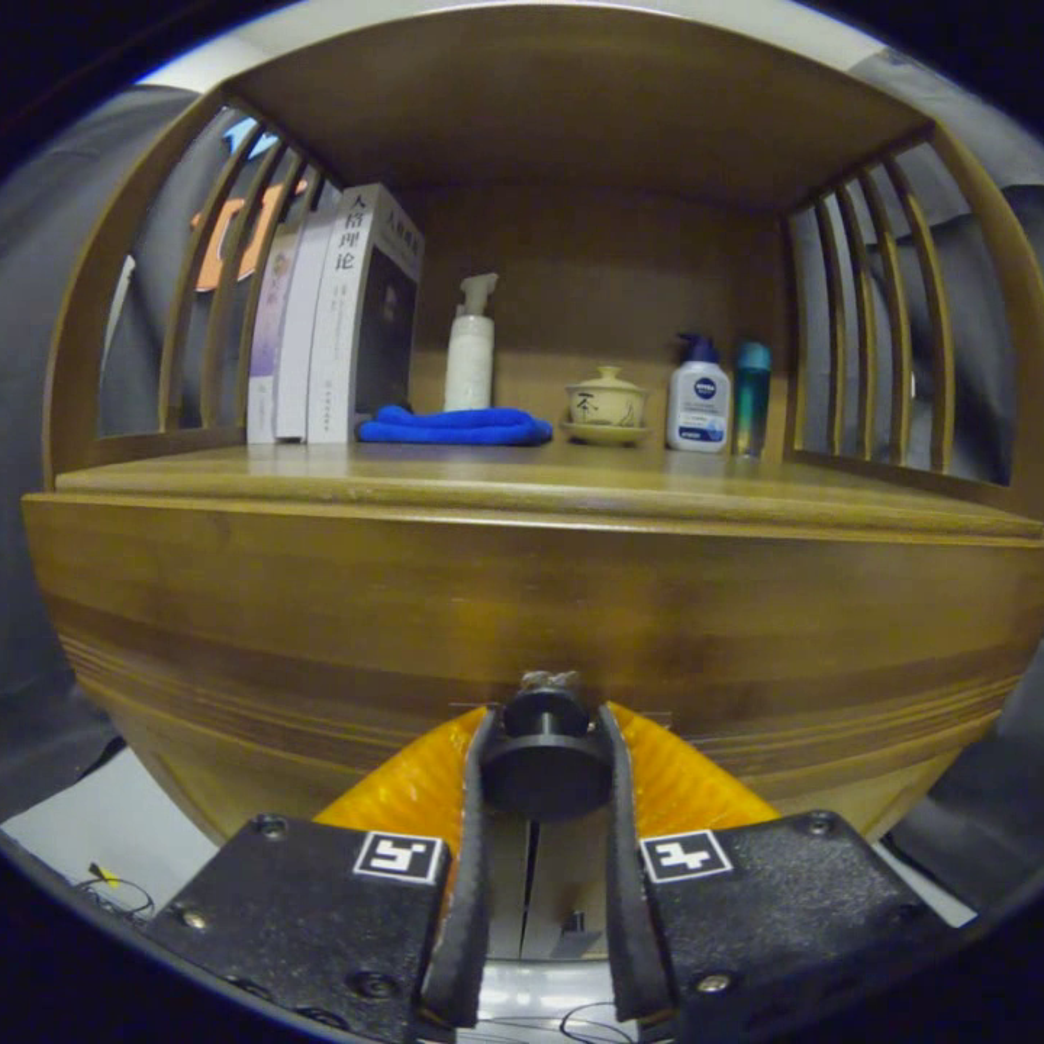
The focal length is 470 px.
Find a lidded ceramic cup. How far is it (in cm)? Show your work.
Location: (608, 405)
Endpoints: (567, 406), (645, 406)
Span in pixels = 645 - 567 = 78 px
Real span ~ 7.0 cm
Distance from the camera = focal length * real span / span in pixels = 470 * 7.0 / 78 = 42.2 cm
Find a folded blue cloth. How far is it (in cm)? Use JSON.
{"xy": [454, 425], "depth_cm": 33.1}
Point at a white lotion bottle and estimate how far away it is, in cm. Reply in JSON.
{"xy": [698, 399], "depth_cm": 42.9}
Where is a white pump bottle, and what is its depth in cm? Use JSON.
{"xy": [470, 348], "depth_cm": 40.5}
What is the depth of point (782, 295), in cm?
42.0
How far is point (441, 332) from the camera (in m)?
0.437
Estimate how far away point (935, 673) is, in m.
0.152
